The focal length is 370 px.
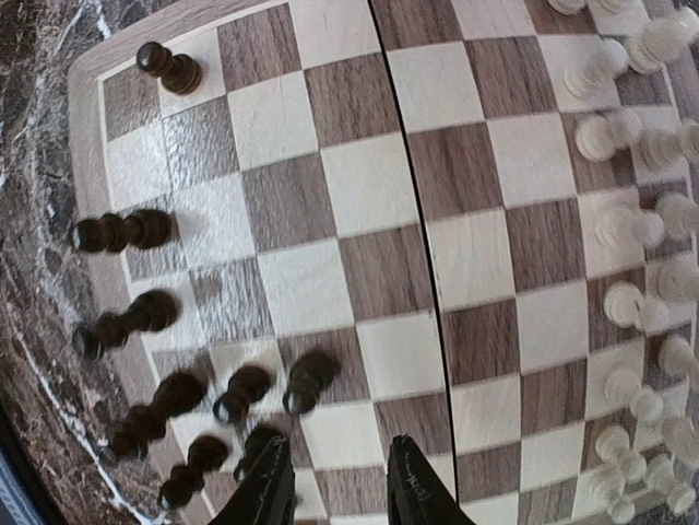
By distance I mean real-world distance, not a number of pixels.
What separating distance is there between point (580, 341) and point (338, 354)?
9.3cm

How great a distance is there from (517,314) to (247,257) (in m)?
0.099

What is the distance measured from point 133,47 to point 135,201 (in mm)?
69

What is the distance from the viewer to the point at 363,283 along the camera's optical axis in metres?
0.128

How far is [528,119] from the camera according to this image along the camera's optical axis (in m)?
0.113

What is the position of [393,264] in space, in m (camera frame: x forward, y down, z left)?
(0.125, 0.000, -0.018)

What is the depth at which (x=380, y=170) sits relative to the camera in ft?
0.399

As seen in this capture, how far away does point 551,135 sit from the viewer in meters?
0.112

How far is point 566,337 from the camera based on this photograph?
0.121 metres

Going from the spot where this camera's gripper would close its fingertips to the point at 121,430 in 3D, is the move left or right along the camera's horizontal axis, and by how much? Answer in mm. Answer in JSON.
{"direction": "left", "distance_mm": 71}

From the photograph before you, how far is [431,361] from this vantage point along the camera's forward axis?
0.421ft

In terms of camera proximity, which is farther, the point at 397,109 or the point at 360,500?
the point at 360,500

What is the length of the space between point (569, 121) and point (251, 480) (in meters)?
0.146

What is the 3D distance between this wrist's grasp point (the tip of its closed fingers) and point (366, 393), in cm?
4.1

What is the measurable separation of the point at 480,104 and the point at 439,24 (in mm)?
33

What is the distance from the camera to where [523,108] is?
11.2 centimetres

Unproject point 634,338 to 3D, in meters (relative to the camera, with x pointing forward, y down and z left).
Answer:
(0.117, 0.030, -0.120)

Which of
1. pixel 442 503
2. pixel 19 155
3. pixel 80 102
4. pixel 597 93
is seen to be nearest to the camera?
pixel 442 503

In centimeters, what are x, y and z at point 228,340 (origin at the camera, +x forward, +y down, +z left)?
(13.8, 3.0, 4.2)

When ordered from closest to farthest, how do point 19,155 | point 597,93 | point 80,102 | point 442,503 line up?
point 442,503 → point 597,93 → point 80,102 → point 19,155

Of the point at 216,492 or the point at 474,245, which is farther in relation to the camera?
the point at 216,492

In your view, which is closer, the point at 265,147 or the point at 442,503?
the point at 442,503

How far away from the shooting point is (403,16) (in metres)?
0.113

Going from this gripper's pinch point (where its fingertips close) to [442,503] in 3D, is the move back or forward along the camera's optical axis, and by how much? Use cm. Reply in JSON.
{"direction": "back", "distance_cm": 3.3}

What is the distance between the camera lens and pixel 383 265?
12.6 centimetres

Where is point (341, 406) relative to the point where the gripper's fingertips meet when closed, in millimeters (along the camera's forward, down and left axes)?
(41, 2, 0)

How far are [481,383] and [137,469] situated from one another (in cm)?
20.8
